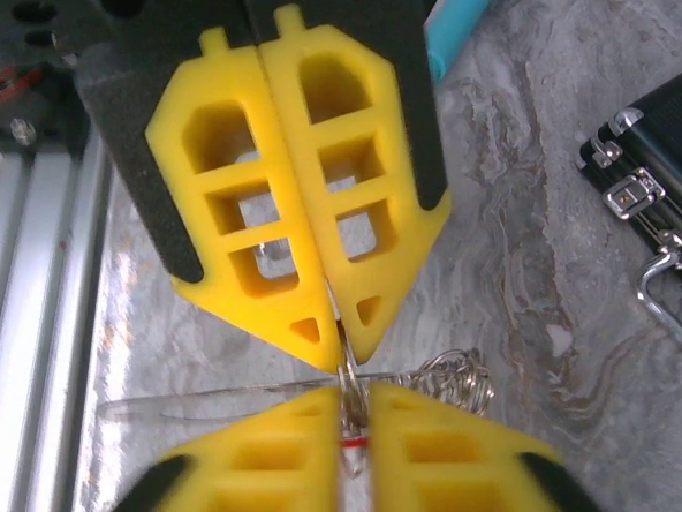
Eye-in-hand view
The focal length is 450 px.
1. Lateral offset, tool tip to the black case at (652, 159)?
Estimate: 20.4 centimeters right.
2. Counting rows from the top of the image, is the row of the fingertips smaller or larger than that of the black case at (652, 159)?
The row number is larger for the fingertips.
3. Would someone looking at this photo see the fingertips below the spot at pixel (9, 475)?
No.
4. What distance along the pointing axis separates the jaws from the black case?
22.4 centimeters.
